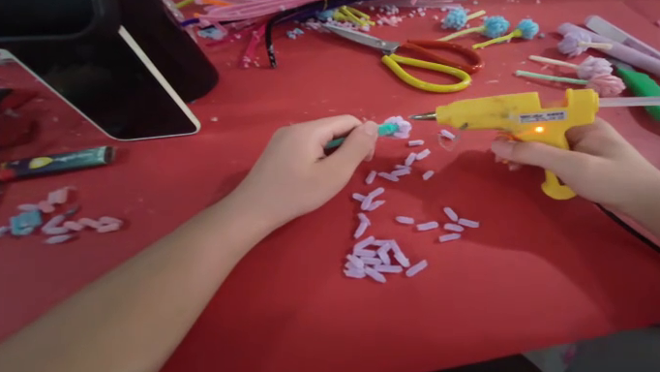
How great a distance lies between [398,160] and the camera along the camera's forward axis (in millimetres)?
271

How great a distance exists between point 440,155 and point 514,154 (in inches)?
3.10

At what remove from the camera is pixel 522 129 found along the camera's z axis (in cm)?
19.1

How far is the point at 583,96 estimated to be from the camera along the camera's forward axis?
6.28 inches

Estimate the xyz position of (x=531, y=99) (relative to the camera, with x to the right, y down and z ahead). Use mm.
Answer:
(131, -74, 176)

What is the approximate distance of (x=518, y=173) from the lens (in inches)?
9.74

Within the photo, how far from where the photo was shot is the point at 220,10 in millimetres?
349

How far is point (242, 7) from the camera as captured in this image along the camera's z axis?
13.63 inches

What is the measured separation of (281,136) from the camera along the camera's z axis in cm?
21.9

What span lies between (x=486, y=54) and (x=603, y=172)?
0.862ft

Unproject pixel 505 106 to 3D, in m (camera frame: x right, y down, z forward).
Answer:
(0.118, -0.070, 0.186)

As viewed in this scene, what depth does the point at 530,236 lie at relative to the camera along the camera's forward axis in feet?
0.735

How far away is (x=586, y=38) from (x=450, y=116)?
0.899ft

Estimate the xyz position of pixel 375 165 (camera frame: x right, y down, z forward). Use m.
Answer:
(0.041, -0.024, 0.273)

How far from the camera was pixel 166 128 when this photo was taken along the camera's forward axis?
315 mm
